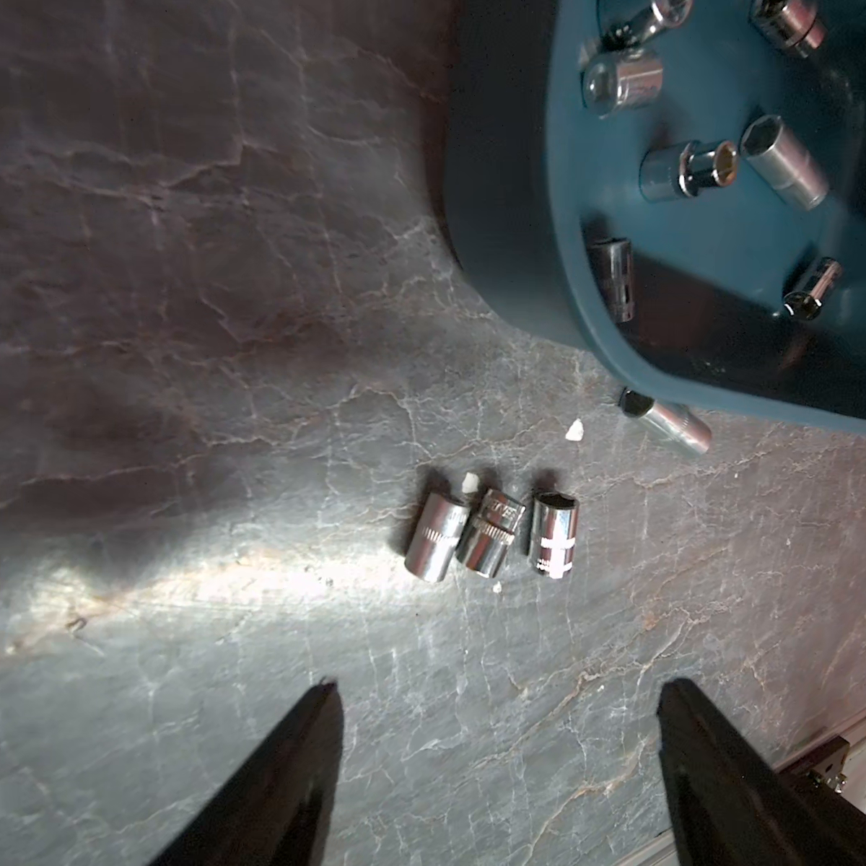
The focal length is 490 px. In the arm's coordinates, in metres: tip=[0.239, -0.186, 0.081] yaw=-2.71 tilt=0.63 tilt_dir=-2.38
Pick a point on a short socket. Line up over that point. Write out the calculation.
Short socket: at (445, 512)
Where the gripper would land: (370, 549)
Offset right in the image ≈ 0.020 m
Offset up in the image ≈ 0.010 m
Image right, in the arm's axes = (cos(yaw), sin(yaw)) = (cos(-2.71), sin(-2.71)) = (-0.908, -0.418)
Image up, in the arm's axes = (-sin(yaw), cos(yaw)) = (0.418, -0.908)
Move = offset right × image right + offset up × image up = 0.020 × (-0.908, -0.418) + 0.010 × (0.418, -0.908) = (-0.014, -0.017) m
New position = tip + move = (0.239, -0.186) + (-0.014, -0.017) = (0.225, -0.203) m
Length of the move = √((-0.014)² + (-0.017)²) = 0.022 m
Lined up before the move (within 0.02 m)? 0.022 ≥ 0.02, so no
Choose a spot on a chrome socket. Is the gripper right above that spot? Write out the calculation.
Chrome socket: at (681, 169)
Where the gripper would land: (370, 549)
Offset right in the image ≈ 0.107 m
Offset up in the image ≈ 0.107 m
Image right, in the arm's axes = (cos(yaw), sin(yaw)) = (cos(-2.71), sin(-2.71)) = (-0.908, -0.418)
Image up, in the arm's axes = (-sin(yaw), cos(yaw)) = (0.418, -0.908)
Move = offset right × image right + offset up × image up = 0.107 × (-0.908, -0.418) + 0.107 × (0.418, -0.908) = (-0.052, -0.142) m
New position = tip + move = (0.239, -0.186) + (-0.052, -0.142) = (0.187, -0.328) m
Length of the move = √((-0.052)² + (-0.142)²) = 0.151 m
Lined up (within 0.02 m)? 0.151 ≥ 0.02, so no
